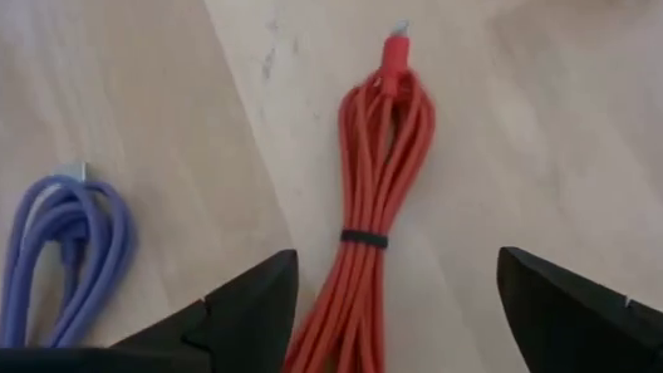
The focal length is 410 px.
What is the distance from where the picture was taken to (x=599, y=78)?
164 mm

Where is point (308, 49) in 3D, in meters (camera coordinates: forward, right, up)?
(0.169, -0.009, 0.056)

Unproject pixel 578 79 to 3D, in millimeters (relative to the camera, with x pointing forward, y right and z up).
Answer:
(164, 104, 45)

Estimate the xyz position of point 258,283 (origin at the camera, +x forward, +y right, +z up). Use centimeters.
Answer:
(8.2, -1.5, -1.9)

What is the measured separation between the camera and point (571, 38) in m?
0.170

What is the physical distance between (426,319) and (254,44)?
0.417ft

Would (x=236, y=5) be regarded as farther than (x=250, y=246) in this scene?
Yes

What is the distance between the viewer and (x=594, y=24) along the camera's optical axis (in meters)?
0.171

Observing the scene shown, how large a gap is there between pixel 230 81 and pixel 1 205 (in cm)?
9.4

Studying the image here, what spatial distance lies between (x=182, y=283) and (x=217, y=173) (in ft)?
0.135

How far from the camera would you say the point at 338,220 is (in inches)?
5.94

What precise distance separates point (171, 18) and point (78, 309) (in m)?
0.117

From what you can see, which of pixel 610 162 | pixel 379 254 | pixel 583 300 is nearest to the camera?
pixel 583 300

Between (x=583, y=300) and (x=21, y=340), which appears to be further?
(x=21, y=340)

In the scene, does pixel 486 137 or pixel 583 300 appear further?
pixel 486 137

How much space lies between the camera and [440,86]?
164 mm

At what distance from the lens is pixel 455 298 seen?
0.143 m

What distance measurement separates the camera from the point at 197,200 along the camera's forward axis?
154mm

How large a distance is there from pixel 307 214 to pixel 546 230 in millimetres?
91

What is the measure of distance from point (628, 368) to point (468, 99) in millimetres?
123

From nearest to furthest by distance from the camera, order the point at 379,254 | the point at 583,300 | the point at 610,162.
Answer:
the point at 583,300 < the point at 379,254 < the point at 610,162

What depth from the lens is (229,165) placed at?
0.515 feet

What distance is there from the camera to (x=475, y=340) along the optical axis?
13.9cm
